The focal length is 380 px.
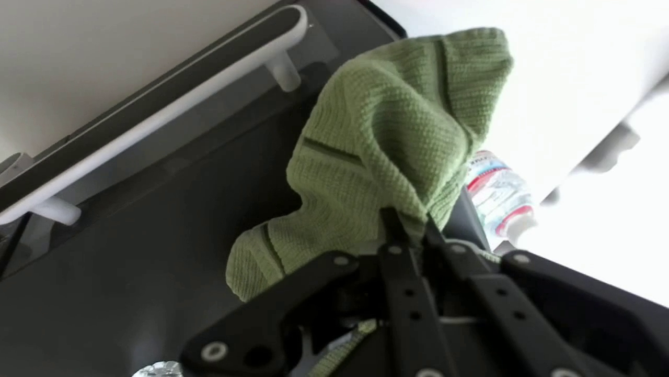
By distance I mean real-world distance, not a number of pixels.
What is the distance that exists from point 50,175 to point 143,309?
0.112 meters

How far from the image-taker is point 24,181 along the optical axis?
0.210 metres

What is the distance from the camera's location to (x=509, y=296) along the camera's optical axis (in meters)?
0.096

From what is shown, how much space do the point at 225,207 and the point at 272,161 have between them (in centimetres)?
4.2

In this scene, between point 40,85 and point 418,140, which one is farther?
point 40,85

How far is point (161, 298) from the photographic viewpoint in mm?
264

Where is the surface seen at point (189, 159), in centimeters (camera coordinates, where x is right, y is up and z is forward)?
(-8.5, 1.8, 22.2)

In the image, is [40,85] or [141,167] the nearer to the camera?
[141,167]

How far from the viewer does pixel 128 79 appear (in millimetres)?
376

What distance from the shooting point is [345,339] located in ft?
0.395

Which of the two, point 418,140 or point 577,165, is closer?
point 418,140

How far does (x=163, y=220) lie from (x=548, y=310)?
0.679ft

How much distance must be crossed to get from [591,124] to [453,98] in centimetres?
29.8

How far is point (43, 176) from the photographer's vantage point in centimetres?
20.5

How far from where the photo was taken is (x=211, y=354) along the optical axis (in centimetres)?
8.3

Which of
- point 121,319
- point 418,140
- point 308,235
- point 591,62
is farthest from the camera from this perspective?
point 591,62

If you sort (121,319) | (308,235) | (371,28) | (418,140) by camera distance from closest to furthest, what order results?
(418,140) → (308,235) → (371,28) → (121,319)

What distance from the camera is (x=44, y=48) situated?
1.144 feet

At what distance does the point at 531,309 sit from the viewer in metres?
0.091

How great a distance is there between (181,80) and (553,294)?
18.9cm

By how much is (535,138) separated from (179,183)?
13.12 inches

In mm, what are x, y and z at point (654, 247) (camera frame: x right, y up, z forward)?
(361, -64, 436)

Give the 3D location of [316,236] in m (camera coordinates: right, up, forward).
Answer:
(-0.010, -0.024, 0.198)
